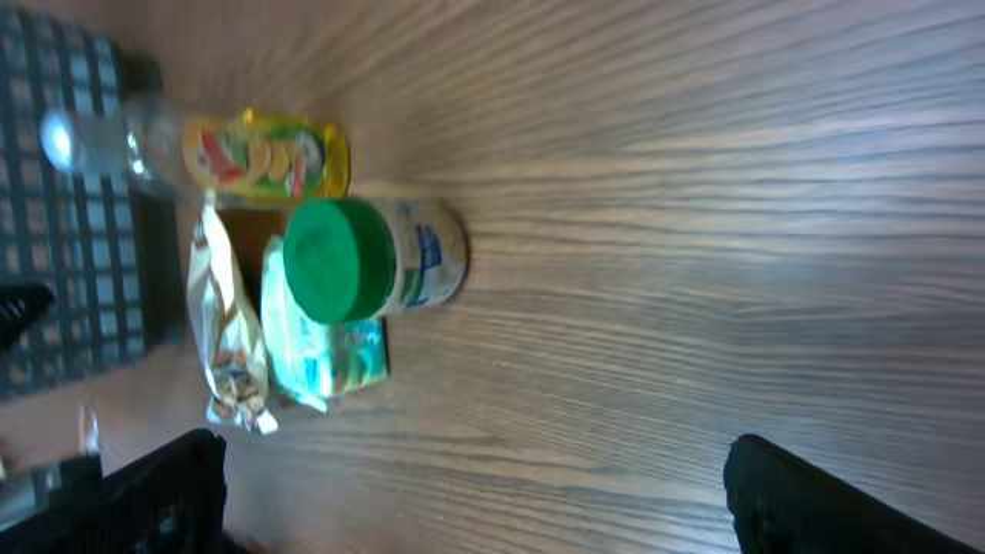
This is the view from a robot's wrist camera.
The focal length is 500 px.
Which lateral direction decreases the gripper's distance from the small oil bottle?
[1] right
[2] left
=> 2
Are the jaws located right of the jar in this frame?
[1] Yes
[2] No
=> 1
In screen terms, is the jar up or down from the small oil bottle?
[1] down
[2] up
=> 1
